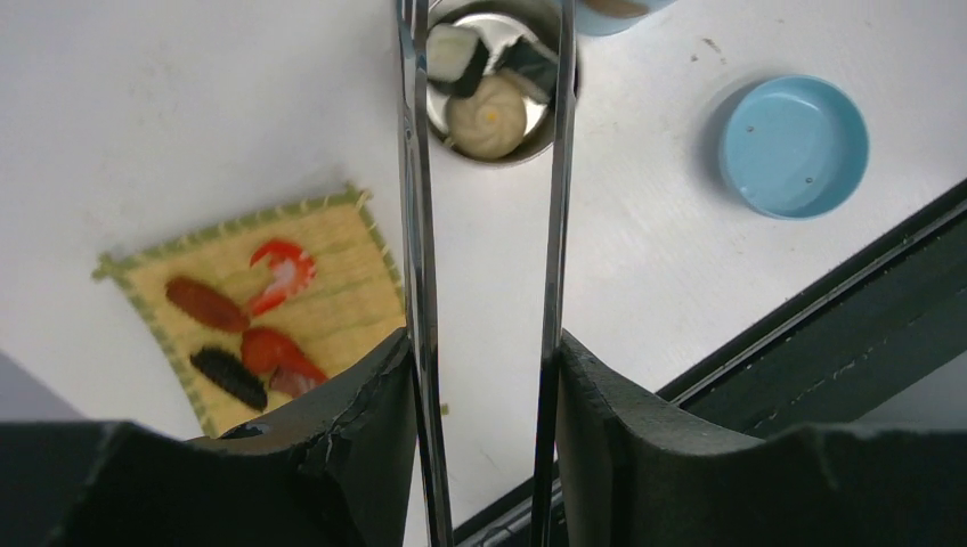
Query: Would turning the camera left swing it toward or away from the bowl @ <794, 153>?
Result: Away from.
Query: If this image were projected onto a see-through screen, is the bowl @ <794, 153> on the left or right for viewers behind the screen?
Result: Left.
